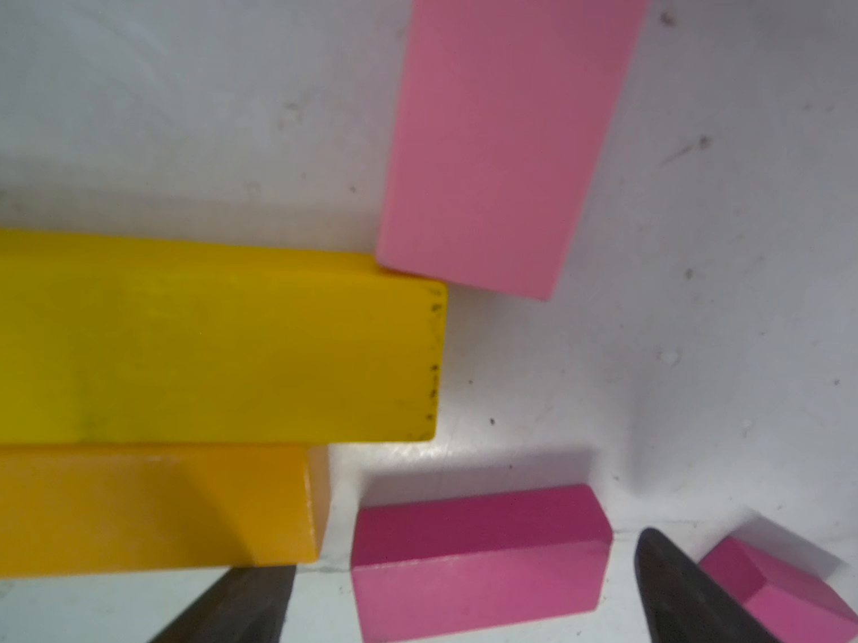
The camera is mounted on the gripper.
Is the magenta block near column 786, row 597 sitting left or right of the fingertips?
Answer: Right!
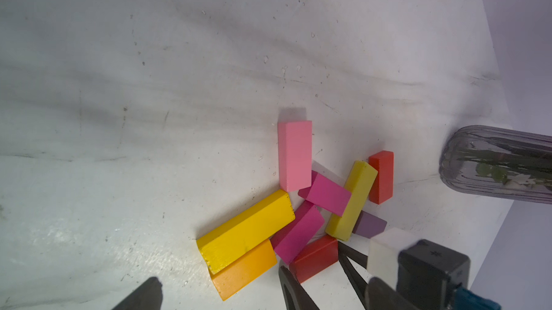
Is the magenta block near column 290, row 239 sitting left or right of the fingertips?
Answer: Right!
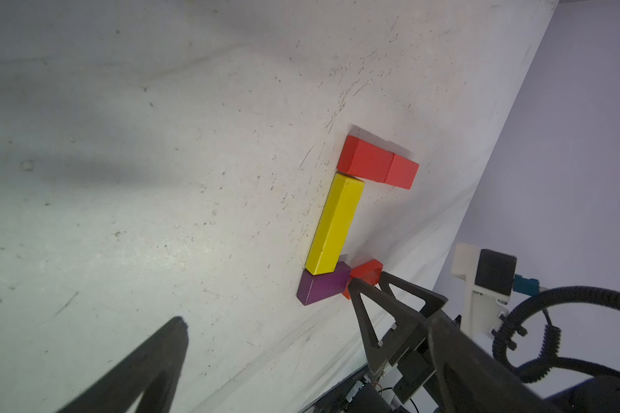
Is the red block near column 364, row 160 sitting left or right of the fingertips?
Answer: Right!
